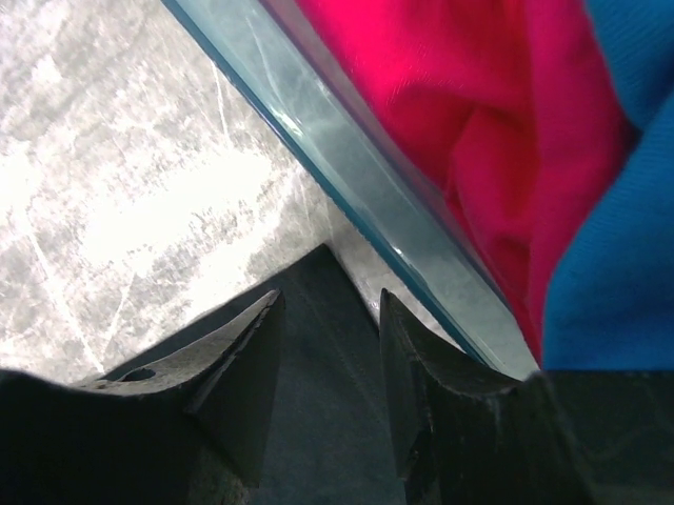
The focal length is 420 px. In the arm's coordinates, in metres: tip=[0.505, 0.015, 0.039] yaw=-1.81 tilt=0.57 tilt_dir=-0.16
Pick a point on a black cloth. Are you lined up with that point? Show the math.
Black cloth: pixel (329, 457)
Spot straight below the gripper: (336, 278)
Offset right in the image ≈ -0.005 m
Offset up in the image ≈ -0.095 m
Image right, in the arm's axes = (cos(yaw), sin(yaw)) = (cos(-1.81), sin(-1.81)) = (-0.237, -0.972)
Image up, in the arm's axes = (-sin(yaw), cos(yaw)) = (0.972, -0.237)
Move = offset right · image right + offset up · image up = -0.005 · (-0.237, -0.972) + (-0.095) · (0.972, -0.237) = (-0.091, 0.027) m
Goal = tip + move = (0.505, 0.015) + (-0.091, 0.027) = (0.414, 0.042) m
Length of the move = √((-0.091)² + 0.027²) = 0.095 m
Lined up (within 0.02 m)? 0.095 ≥ 0.02, so no
